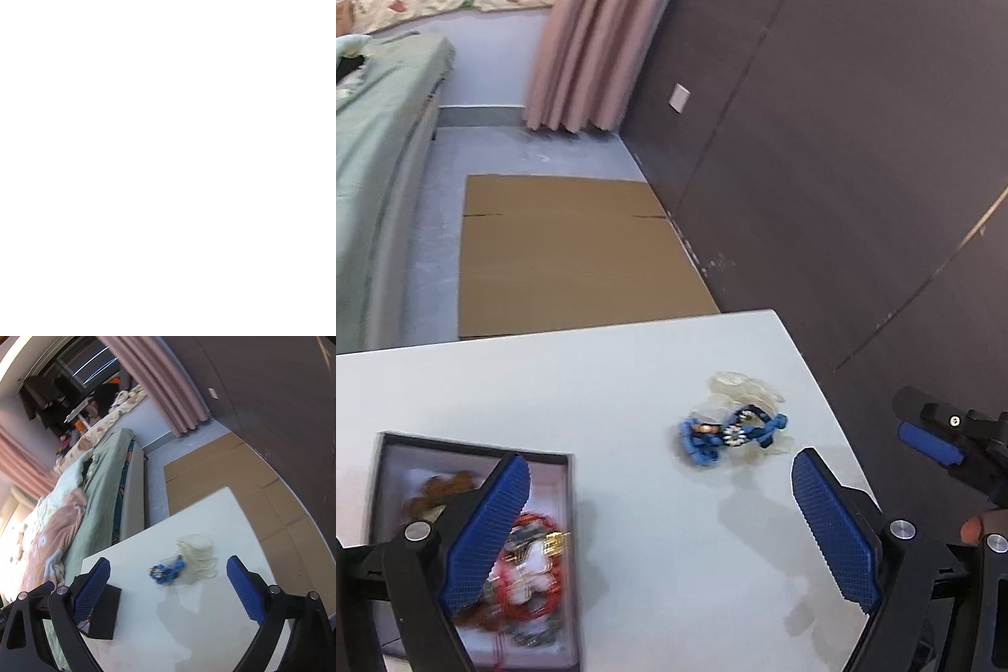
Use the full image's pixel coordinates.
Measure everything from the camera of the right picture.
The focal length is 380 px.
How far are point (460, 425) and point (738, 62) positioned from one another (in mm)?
1127

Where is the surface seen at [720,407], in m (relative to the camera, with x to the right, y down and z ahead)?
(0.039, 0.058, 0.296)

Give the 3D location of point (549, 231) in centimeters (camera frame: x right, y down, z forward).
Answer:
(-35.2, -30.7, 102.2)

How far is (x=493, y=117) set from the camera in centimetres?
128.7

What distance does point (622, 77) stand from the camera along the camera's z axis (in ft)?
4.152

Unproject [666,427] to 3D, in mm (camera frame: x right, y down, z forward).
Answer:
(-4, 68, 277)

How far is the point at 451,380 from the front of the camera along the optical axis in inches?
9.13

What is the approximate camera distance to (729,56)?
0.892m

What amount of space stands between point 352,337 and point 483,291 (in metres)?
0.542

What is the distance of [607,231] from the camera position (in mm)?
1110

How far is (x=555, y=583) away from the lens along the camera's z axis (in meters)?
0.165

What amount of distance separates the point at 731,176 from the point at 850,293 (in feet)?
1.606

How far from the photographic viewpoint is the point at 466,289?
0.804 metres

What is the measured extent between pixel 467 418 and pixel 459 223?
928 mm

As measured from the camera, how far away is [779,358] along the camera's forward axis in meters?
0.363

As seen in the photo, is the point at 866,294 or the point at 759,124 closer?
the point at 866,294

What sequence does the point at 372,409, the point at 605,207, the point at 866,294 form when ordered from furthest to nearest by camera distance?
1. the point at 605,207
2. the point at 866,294
3. the point at 372,409

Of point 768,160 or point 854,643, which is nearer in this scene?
point 854,643

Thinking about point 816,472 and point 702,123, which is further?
point 702,123

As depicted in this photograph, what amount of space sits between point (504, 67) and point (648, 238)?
100.7 cm

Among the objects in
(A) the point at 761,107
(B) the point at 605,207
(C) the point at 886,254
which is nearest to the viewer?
(C) the point at 886,254

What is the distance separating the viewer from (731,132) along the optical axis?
945mm

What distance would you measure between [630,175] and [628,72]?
465mm
